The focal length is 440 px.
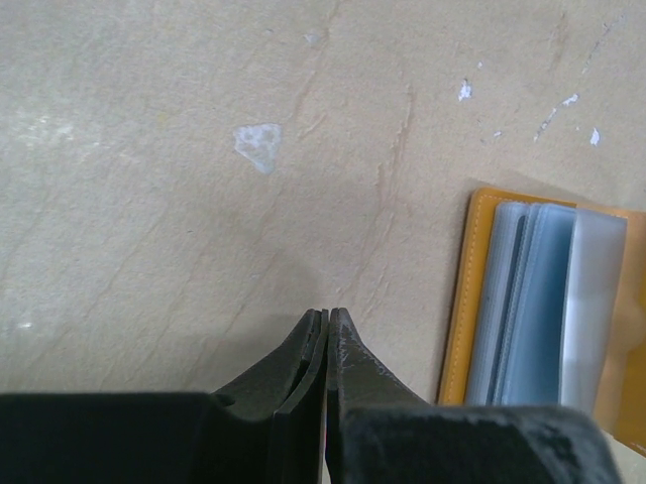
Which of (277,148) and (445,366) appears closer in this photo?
(277,148)

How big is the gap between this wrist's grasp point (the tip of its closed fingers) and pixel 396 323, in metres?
0.038

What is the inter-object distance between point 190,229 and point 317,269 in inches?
1.85

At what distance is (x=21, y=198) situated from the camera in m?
0.136

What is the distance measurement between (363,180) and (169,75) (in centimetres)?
7.5

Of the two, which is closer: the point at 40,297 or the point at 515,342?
the point at 40,297

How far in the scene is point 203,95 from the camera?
14.6cm

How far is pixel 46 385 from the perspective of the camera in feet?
0.470

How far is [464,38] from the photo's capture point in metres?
0.168

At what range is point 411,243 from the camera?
0.561 feet

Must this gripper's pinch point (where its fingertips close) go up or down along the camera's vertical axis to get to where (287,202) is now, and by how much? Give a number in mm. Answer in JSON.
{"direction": "up", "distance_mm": 41}

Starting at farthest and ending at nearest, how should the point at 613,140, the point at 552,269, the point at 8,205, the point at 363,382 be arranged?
the point at 613,140 > the point at 552,269 > the point at 8,205 > the point at 363,382

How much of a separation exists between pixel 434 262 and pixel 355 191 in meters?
0.045

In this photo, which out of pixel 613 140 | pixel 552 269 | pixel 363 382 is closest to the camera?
pixel 363 382

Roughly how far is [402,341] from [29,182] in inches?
5.50

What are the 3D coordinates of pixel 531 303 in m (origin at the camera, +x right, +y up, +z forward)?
(0.081, -0.024, 0.163)

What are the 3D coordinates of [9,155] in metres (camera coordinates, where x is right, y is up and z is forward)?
(-0.093, 0.026, 0.134)

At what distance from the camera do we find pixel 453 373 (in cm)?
17.8

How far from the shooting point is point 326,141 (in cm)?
15.8

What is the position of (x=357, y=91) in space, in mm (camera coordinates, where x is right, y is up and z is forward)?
(13, 55, 159)

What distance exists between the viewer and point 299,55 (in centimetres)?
15.3

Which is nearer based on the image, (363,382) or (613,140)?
(363,382)

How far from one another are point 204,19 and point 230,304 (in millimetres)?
95

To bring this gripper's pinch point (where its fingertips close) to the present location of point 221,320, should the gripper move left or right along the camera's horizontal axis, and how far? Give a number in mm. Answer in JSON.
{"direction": "left", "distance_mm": 38}

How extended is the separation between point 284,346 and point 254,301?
5.6 centimetres

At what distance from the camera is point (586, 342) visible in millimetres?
169

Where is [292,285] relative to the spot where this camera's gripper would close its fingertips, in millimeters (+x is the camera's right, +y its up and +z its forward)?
(-13, 10, 12)
